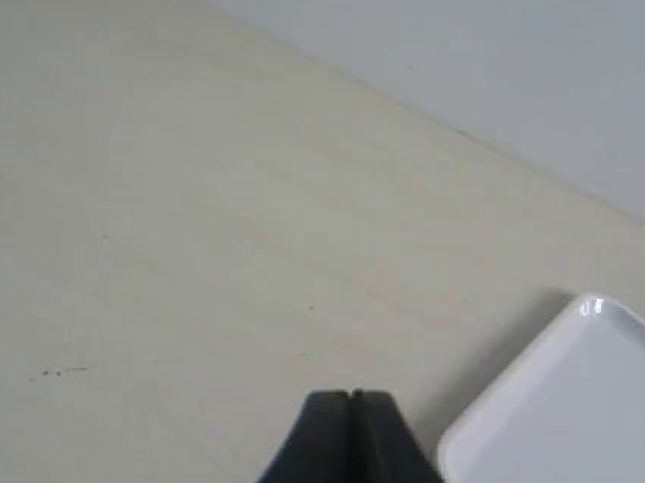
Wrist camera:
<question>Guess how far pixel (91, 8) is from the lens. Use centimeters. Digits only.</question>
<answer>58.4</answer>
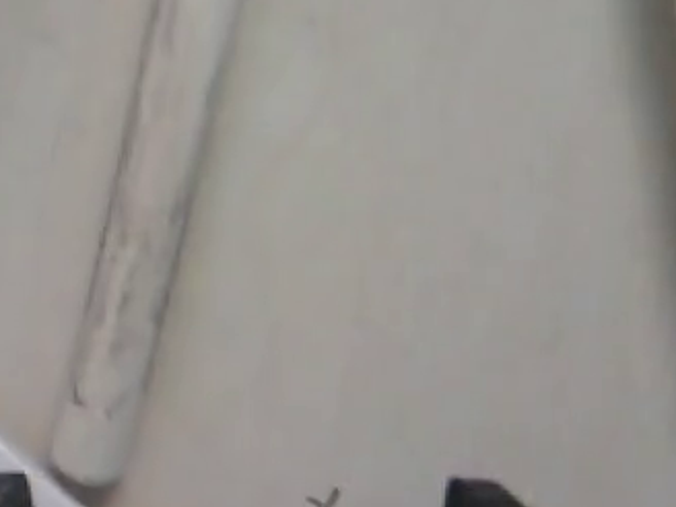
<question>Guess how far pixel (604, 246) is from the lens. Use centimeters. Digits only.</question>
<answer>19.0</answer>
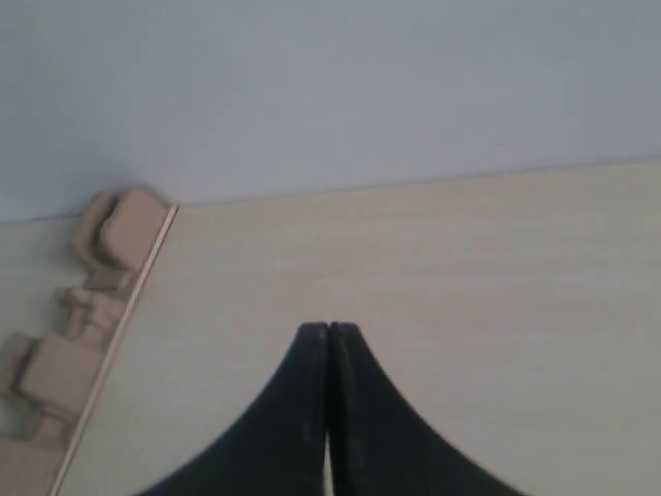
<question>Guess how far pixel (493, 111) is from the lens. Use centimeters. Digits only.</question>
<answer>39.2</answer>
